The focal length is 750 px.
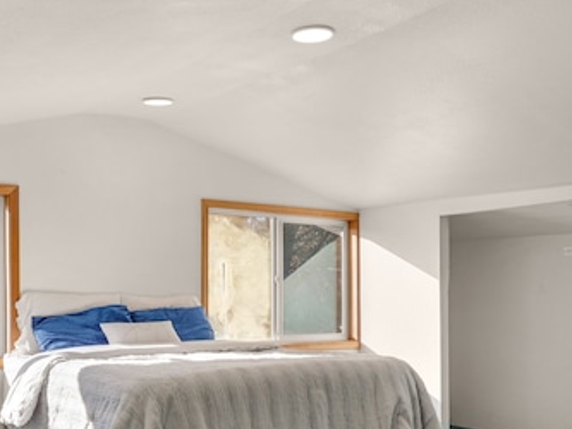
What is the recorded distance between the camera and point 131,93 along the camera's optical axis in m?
4.31

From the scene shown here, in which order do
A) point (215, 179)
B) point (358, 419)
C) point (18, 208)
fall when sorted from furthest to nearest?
point (215, 179) → point (18, 208) → point (358, 419)

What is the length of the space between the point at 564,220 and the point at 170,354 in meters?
3.11

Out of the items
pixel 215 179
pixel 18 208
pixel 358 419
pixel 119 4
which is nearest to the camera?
pixel 119 4

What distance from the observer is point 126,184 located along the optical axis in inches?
202

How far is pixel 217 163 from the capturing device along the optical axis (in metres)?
5.64

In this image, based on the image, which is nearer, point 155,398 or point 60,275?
point 155,398

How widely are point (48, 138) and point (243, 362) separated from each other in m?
2.27

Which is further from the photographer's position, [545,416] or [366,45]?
[545,416]

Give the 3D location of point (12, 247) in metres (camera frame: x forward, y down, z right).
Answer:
(4.55, 0.21, -1.69)

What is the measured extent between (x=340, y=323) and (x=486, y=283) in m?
1.26

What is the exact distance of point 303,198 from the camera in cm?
609

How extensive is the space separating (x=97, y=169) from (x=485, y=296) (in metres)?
3.40

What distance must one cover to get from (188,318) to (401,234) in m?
1.95

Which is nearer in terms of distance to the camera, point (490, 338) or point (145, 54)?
point (145, 54)

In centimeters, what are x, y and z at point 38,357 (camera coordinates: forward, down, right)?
(397, 78, -136)

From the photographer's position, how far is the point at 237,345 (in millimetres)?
4299

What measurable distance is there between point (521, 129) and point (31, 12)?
2.92 metres

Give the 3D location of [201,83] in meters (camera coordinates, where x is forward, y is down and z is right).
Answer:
(4.19, -0.72, -0.47)

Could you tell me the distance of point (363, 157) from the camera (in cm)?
520

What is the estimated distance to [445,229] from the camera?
5.73 m

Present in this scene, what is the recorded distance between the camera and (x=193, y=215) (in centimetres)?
547

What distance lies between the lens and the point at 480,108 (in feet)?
13.6
